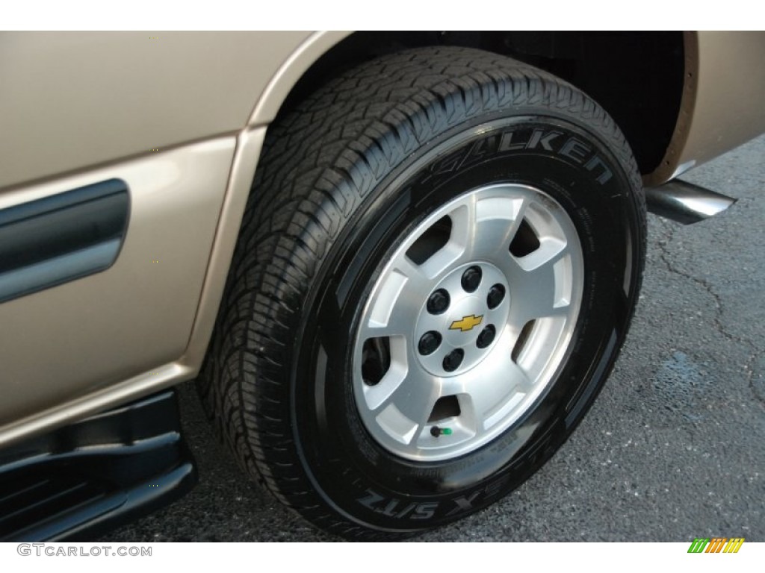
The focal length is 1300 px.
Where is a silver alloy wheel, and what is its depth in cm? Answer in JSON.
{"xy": [468, 323], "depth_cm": 196.7}
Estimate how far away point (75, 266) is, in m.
1.584
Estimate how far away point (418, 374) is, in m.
1.951
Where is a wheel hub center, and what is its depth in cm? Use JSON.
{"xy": [461, 318], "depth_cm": 194.9}
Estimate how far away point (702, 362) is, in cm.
250.8
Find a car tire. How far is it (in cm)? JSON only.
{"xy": [423, 288], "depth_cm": 186.2}
